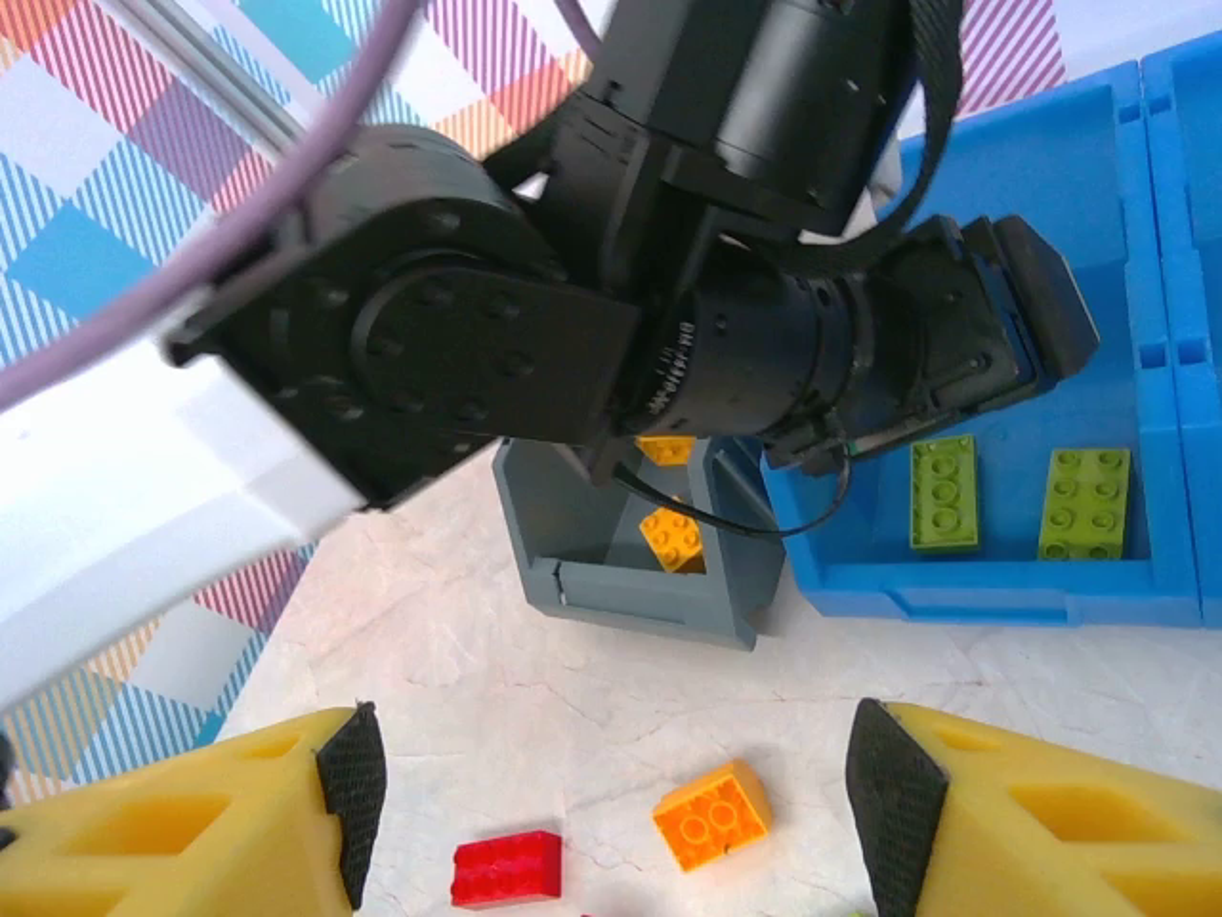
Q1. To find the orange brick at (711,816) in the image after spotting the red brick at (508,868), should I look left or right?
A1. right

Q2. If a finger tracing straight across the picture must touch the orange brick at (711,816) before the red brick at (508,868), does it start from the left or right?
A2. right

